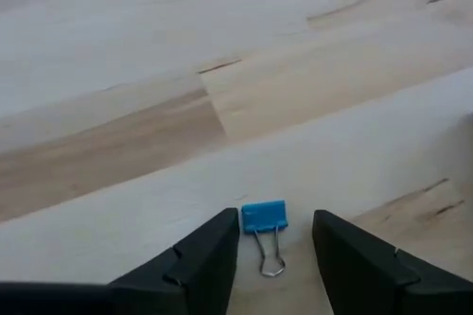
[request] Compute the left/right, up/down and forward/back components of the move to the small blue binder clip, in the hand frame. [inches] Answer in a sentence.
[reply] That's 0.1 inches left, 0.2 inches up and 0.1 inches back.
